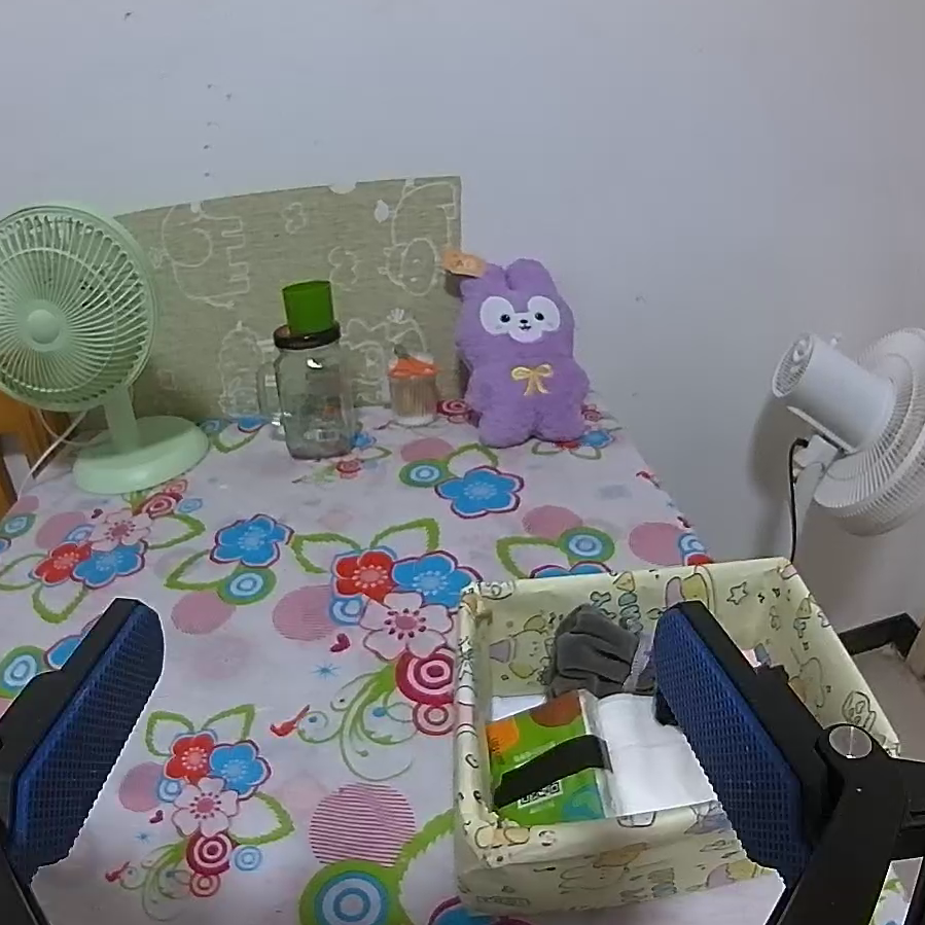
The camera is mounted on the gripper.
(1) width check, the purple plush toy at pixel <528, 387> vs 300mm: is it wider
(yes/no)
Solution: no
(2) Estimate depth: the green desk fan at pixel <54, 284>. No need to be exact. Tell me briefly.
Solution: About 514mm from the camera.
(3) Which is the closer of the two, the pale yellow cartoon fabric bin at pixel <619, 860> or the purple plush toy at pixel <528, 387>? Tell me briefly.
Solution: Should be the pale yellow cartoon fabric bin.
